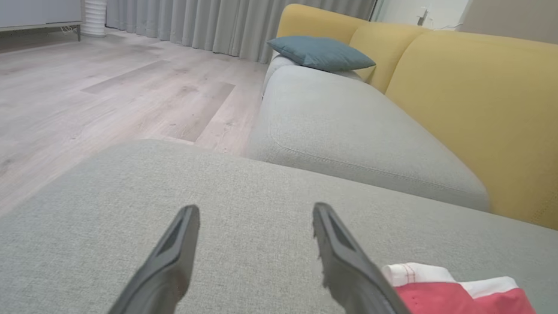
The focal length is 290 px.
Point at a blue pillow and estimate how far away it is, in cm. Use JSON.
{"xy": [321, 53], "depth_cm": 157.3}
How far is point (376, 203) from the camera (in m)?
0.41
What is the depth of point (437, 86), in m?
1.06
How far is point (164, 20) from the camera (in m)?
3.42
